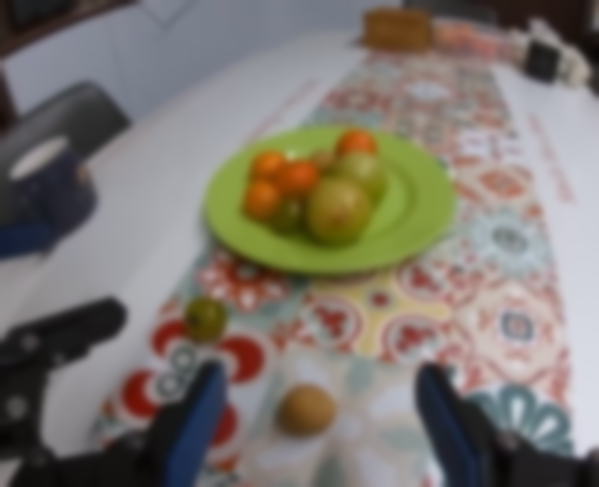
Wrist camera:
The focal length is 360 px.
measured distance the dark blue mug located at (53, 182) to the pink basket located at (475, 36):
88.0 cm
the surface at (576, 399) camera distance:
15.8 cm
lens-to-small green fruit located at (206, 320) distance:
20.8 cm
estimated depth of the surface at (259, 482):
15.4 cm
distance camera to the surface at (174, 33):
112.1 cm
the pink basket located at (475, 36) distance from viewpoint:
67.6 cm
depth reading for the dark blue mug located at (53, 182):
29.1 cm
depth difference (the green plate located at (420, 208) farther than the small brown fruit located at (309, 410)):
11.7 cm
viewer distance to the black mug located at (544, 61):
60.3 cm
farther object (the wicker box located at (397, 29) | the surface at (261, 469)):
the wicker box located at (397, 29)
